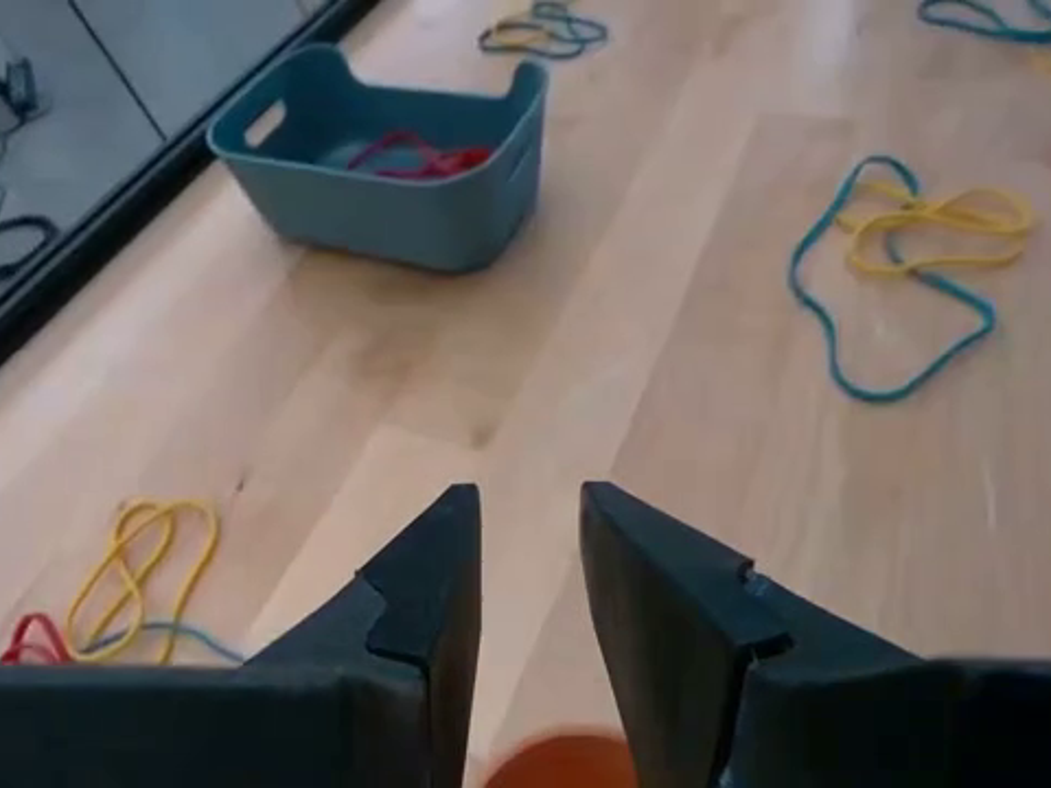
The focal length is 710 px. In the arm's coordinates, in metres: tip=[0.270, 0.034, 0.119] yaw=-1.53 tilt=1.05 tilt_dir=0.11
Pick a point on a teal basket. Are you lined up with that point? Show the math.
Teal basket: pixel (436, 226)
Spot straight below the gripper: (549, 747)
Gap right in the image ≈ -0.031 m
Gap up in the image ≈ 0.201 m
Image right, in the arm's axes = (cos(yaw), sin(yaw)) = (cos(-1.53), sin(-1.53)) = (0.041, -0.999)
Image up, in the arm's axes = (-sin(yaw), cos(yaw)) = (0.999, 0.041)
Move = gap right · image right + gap up · image up = -0.031 · (0.041, -0.999) + 0.201 · (0.999, 0.041) = (0.200, 0.039) m
New position = tip + move = (0.270, 0.034) + (0.200, 0.039) = (0.470, 0.073) m
Distance to move = √(0.200² + 0.039²) = 0.204 m
Lined up (within 0.02 m)? 0.204 ≥ 0.02, so no
